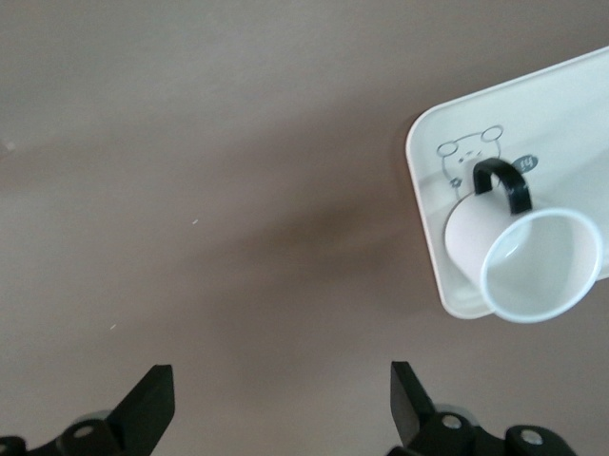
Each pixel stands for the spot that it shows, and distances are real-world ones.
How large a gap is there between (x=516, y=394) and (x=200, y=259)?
1.295ft

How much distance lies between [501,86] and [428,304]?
8.43 inches

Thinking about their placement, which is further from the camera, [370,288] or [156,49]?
[370,288]

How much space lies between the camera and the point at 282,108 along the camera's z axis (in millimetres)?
306

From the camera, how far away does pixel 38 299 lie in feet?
1.160

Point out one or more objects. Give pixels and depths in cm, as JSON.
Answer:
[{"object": "cup", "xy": [519, 262], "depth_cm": 35.8}, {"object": "smooth cream tray", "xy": [428, 153], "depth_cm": 32.4}]

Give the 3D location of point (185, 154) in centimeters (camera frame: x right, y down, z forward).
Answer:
(-10.5, -6.7, 31.4)

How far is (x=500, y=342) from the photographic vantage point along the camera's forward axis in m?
0.404

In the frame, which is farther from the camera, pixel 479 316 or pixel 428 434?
pixel 479 316

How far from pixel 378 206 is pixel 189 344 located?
237 millimetres

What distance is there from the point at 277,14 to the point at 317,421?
1.366 ft

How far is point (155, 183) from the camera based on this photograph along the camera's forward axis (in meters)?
0.322

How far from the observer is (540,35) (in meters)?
0.297

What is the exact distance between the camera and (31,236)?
0.331 meters

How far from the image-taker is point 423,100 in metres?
0.310

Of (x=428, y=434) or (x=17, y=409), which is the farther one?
(x=17, y=409)

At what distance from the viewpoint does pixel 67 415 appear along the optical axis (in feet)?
1.324

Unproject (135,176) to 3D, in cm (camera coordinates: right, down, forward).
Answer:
(-14.9, -4.9, 31.8)
